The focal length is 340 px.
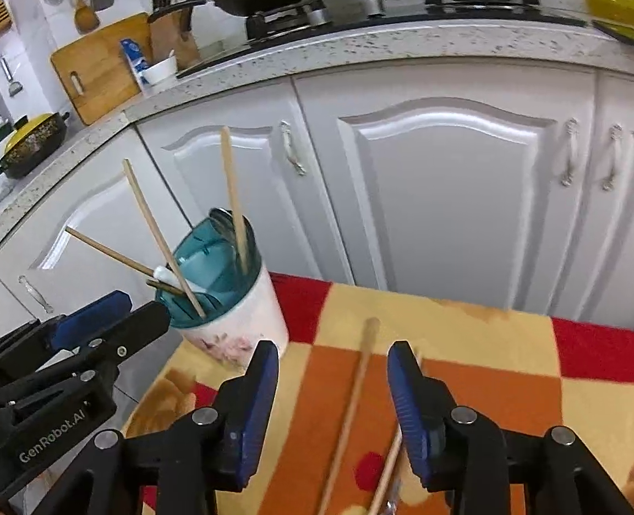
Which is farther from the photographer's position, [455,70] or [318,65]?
[318,65]

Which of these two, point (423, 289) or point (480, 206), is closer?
point (480, 206)

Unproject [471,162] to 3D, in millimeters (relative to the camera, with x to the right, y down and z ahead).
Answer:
(228, -143, 453)

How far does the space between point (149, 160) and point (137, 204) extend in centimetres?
11.5

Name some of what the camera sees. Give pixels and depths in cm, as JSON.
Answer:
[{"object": "teal insert", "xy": [225, 310], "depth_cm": 27.8}, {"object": "loose chopstick", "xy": [346, 420], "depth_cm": 28.8}]

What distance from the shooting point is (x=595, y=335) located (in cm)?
25.7

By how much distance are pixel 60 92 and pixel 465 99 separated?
1.162 metres

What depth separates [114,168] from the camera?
66.0cm

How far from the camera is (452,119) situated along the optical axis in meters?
0.421

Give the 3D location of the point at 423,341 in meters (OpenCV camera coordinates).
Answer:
(0.109, 0.086, 0.329)

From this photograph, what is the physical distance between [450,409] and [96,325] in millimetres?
189

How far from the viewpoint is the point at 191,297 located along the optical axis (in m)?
0.322

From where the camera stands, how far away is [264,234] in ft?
2.590

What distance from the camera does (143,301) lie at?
777 mm

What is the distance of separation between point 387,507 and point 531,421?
146 millimetres

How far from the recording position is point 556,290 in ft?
1.770

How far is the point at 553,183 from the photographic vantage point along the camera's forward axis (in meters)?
0.408

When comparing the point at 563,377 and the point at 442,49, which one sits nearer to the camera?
the point at 563,377
